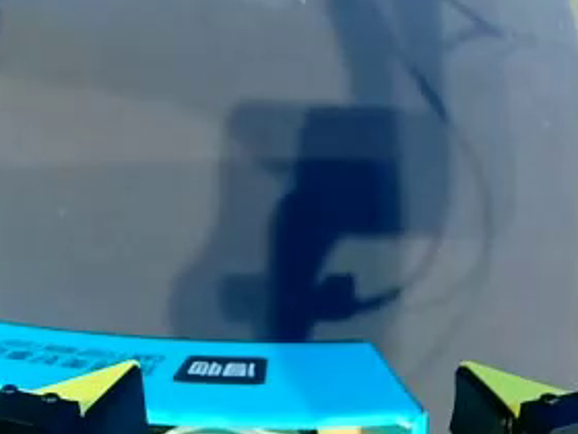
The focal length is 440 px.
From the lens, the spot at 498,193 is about 34.4 cm away.
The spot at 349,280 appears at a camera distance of 34.0 cm.
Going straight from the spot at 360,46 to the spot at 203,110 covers 14.2 cm.
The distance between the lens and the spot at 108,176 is 34.0 cm.
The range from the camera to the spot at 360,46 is 34.6 cm.
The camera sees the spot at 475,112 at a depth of 34.6 cm.
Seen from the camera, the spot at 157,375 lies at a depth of 24.9 cm.
